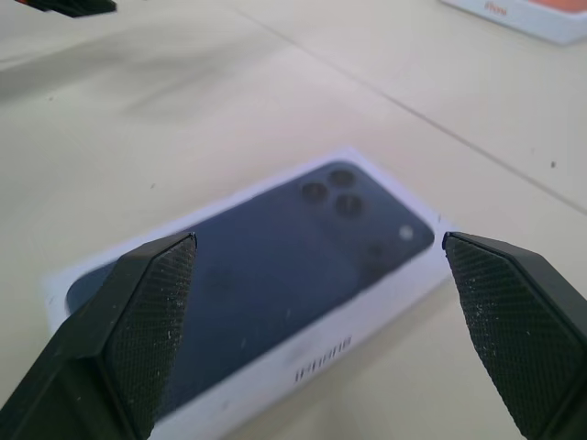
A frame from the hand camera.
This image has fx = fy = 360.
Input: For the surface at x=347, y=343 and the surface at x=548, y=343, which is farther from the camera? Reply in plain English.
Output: The surface at x=347, y=343 is farther.
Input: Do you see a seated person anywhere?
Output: no
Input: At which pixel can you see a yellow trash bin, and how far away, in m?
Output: There isn't a yellow trash bin in this view.
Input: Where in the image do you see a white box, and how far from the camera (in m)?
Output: x=312, y=362, 0.15 m
